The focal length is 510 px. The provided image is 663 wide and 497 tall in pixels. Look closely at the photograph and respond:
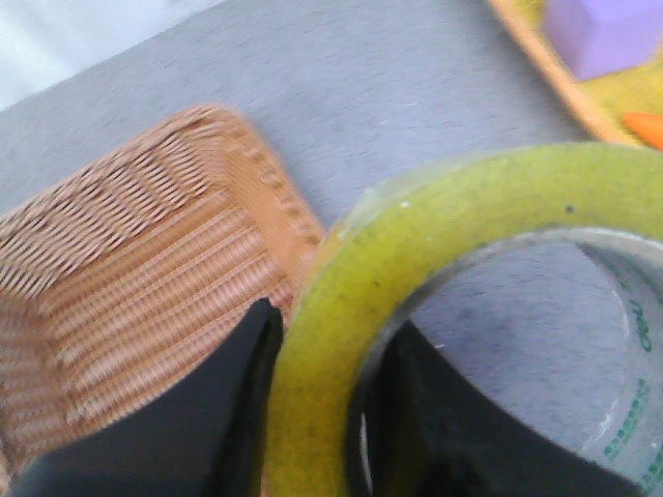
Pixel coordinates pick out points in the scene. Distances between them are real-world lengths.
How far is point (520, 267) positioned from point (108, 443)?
0.33 m

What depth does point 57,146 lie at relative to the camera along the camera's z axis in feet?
1.48

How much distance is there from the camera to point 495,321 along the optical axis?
1.125 ft

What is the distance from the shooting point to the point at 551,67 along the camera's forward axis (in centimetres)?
35.1

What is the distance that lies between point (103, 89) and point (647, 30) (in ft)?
1.45

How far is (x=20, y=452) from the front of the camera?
300 millimetres

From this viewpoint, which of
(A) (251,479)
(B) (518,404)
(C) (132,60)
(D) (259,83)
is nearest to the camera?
(A) (251,479)

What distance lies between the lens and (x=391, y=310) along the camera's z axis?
0.293ft

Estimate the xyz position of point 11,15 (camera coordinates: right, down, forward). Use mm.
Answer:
(-255, -168, 407)

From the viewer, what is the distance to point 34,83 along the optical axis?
0.47 metres

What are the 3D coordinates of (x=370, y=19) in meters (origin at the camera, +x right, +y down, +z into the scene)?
(0.034, -0.185, 0.458)

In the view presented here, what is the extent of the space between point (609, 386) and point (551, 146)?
29.3 cm

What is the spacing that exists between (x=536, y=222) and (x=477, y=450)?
1.55 inches

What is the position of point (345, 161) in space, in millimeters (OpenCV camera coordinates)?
(11, -52, 406)

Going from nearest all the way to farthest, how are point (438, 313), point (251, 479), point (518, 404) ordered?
point (251, 479) < point (518, 404) < point (438, 313)

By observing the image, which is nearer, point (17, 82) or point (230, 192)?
point (230, 192)

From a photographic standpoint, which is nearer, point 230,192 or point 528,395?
point 528,395

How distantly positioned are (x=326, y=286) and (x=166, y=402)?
3.1 centimetres

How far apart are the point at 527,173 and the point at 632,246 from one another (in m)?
0.02

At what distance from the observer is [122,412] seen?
1.138ft

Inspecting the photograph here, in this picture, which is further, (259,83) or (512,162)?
(259,83)

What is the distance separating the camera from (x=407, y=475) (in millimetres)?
75

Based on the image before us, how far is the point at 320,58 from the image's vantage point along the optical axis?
44.9 centimetres
